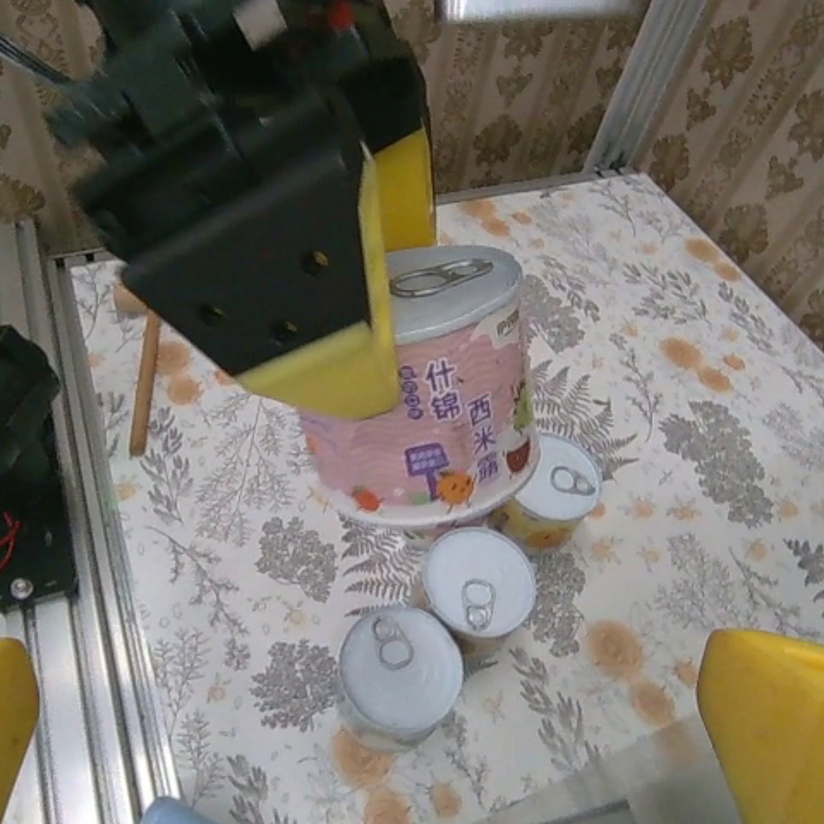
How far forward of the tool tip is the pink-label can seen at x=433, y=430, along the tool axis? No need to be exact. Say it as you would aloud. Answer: Nine centimetres.
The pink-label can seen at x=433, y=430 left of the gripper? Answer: No.
